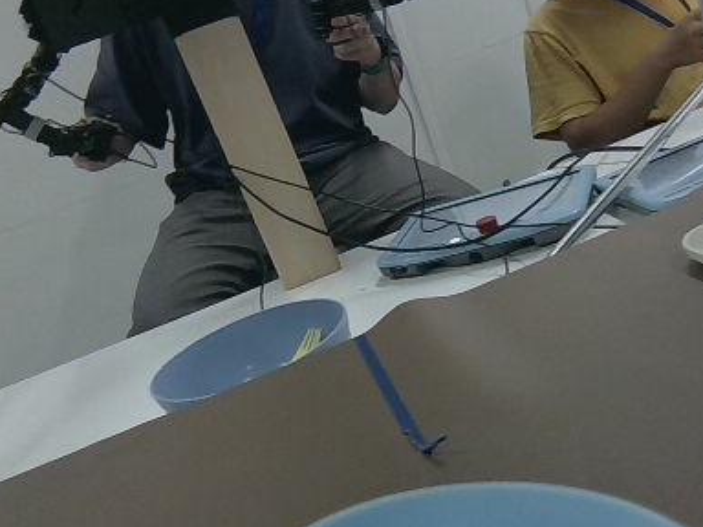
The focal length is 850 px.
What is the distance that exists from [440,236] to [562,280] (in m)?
0.510

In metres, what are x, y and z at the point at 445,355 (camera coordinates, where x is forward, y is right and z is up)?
(0.613, 0.068, -0.067)

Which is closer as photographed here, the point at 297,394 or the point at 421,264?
the point at 297,394

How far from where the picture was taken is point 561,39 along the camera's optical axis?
5.762 ft

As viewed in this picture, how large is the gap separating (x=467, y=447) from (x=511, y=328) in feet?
0.509

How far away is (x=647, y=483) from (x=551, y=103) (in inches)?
58.09

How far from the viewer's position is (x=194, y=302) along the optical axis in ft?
4.770

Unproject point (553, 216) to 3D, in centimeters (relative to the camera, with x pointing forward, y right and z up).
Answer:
(107.8, 25.9, 6.0)

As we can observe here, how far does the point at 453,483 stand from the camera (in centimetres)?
45.1

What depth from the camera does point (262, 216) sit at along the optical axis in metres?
1.279

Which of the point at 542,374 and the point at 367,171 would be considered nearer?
the point at 542,374

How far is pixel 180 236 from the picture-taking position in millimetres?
1544

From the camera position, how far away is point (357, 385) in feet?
2.040

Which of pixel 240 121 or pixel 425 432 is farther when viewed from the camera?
pixel 240 121

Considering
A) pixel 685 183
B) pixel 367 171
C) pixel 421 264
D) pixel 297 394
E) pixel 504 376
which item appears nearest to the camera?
pixel 504 376

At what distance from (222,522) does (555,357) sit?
23.3cm

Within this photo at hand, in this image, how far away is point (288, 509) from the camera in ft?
1.608

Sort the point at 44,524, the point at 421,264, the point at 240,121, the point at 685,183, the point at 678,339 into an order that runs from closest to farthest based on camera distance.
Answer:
1. the point at 678,339
2. the point at 44,524
3. the point at 685,183
4. the point at 421,264
5. the point at 240,121

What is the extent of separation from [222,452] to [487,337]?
0.205 m

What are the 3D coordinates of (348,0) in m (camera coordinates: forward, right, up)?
(1.360, -0.003, 0.409)

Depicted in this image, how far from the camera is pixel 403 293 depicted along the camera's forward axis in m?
1.103

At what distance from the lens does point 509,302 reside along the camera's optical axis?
66.3 centimetres

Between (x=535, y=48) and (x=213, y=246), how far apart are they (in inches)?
31.20
